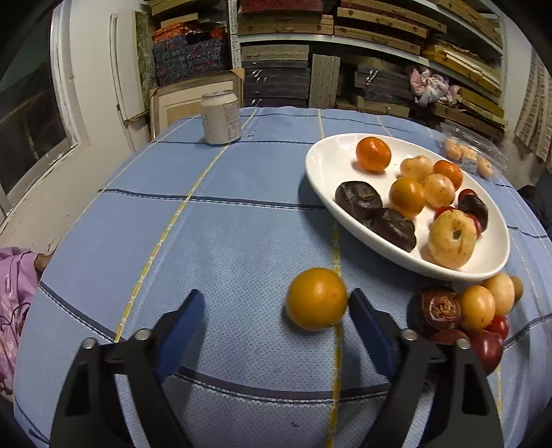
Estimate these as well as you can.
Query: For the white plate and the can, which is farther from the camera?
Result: The can
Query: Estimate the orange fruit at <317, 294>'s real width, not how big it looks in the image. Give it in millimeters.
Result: About 34 mm
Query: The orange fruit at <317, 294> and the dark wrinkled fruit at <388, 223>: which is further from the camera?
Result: The dark wrinkled fruit
